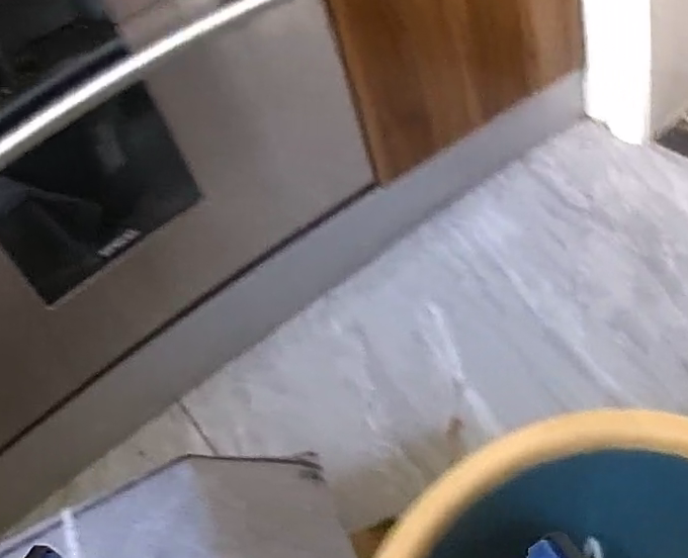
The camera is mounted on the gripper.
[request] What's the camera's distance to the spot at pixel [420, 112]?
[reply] Approximately 29.3 in
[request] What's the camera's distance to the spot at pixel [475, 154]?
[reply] Approximately 33.1 in
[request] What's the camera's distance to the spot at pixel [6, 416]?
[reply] Approximately 23.0 in
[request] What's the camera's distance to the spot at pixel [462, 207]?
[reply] Approximately 34.0 in
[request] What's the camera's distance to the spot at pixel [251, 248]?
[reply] Approximately 27.2 in
